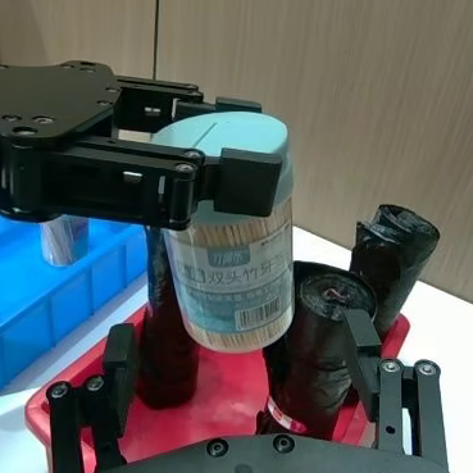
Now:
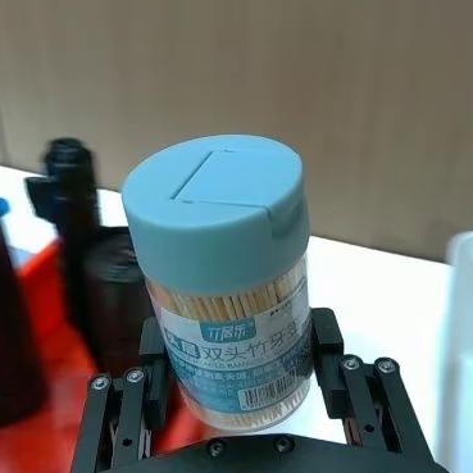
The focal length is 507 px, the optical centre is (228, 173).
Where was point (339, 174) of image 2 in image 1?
out of view
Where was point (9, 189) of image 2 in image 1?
hidden
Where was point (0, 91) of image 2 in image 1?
hidden
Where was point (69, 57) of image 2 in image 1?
[235, 76]
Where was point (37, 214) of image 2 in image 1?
hidden
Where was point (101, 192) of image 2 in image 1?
hidden
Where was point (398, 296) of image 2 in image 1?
out of view
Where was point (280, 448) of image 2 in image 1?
on the gripper
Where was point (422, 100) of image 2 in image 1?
out of view
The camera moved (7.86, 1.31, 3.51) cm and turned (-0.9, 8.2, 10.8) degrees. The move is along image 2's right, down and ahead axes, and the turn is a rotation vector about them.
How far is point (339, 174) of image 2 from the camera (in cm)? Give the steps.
Match in image 1: out of view, so can't triangulate
Depth ≈ 51.2 cm
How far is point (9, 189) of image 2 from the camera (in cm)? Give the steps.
Match in image 1: hidden, so can't triangulate
Depth ≈ 63.8 cm
